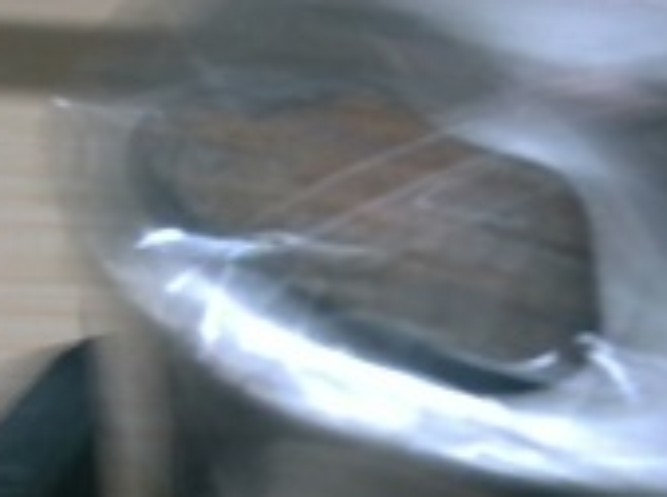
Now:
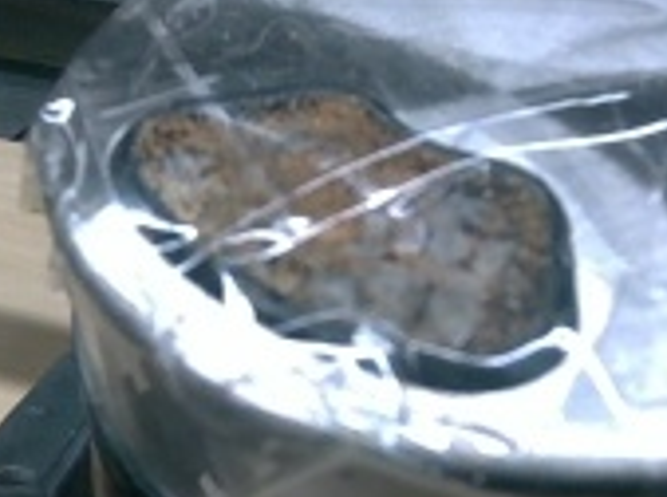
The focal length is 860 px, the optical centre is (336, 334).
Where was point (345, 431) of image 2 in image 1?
moved
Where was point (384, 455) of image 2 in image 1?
moved
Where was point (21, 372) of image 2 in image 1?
out of view
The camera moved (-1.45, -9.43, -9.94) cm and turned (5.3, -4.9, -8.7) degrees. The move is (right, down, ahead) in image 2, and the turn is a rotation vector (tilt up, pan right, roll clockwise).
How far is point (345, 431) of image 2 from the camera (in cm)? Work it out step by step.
In image 1: it moved, so can't triangulate
Depth: about 5.1 cm
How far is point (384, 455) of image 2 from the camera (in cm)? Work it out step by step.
In image 1: it moved, so can't triangulate
Depth: about 5.0 cm
